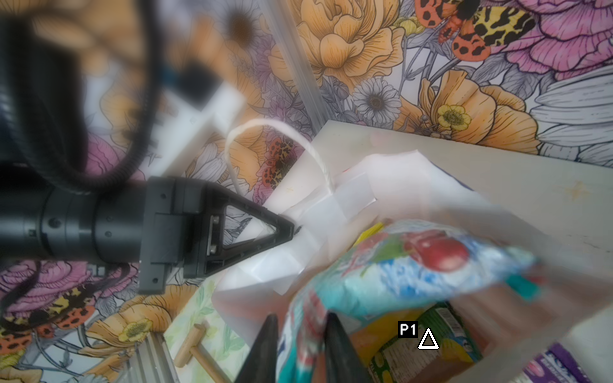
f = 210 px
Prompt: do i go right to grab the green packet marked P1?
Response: yes

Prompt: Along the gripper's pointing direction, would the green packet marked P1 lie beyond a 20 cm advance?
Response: no

